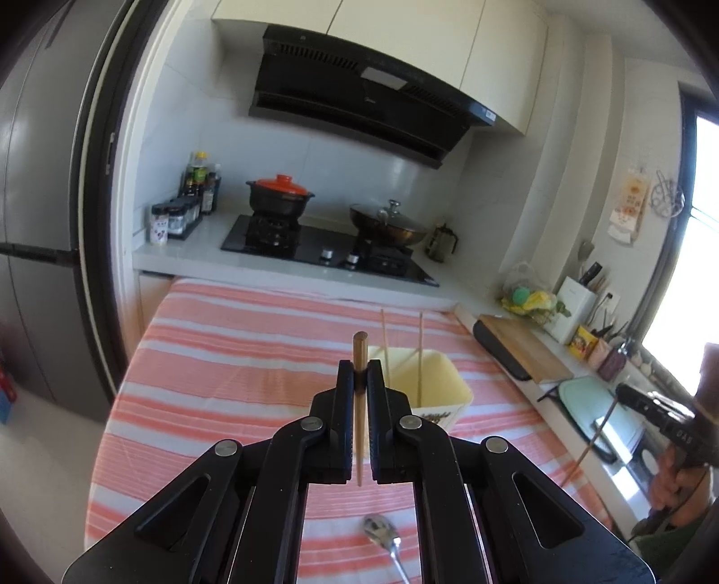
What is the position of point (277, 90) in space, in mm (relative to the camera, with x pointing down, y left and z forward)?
(-767, 295, 792)

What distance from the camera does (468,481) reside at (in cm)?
6.3

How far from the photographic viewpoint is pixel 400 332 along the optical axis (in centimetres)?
73.0

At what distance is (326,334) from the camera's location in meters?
0.62

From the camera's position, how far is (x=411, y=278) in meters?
0.98

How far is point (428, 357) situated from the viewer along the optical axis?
45.4cm

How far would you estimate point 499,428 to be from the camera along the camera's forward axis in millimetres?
485

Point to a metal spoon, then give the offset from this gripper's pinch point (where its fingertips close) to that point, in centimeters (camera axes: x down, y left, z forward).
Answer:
(384, 535), offset (26.8, -3.6, 12.5)

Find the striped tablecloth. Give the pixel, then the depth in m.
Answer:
(234, 355), 0.468 m

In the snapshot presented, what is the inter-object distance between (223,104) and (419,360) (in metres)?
1.20

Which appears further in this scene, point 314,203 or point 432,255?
point 432,255

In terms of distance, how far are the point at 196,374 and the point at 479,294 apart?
1058 millimetres

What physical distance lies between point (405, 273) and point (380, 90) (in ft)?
2.37

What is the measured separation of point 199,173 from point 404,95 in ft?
2.76

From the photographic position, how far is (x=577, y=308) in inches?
32.46

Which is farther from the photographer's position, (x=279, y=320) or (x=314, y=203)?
(x=314, y=203)

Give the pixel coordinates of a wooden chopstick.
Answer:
(360, 351)

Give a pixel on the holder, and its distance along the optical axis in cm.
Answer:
(432,382), 44.3 cm

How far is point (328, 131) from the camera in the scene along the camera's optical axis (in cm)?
99.2

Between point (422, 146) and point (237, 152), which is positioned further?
point (422, 146)

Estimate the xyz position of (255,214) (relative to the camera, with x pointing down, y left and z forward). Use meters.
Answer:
(-0.283, 0.347, 0.882)
